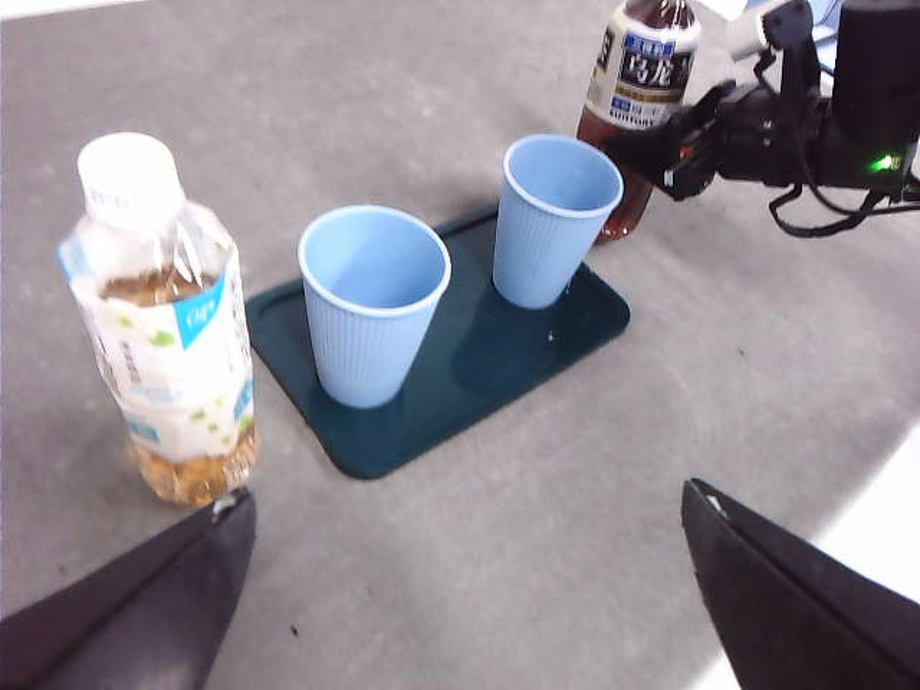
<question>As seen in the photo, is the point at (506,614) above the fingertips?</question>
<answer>No.</answer>
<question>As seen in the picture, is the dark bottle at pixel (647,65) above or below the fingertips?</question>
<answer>The dark bottle at pixel (647,65) appears above the fingertips in the picture.</answer>
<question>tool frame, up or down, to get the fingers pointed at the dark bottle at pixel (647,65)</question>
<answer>It's up.</answer>
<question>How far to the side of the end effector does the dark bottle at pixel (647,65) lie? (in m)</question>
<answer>Estimate: 0.121 metres to the right.</answer>
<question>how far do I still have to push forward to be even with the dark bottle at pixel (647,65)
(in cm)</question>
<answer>38.6 centimetres or so.</answer>
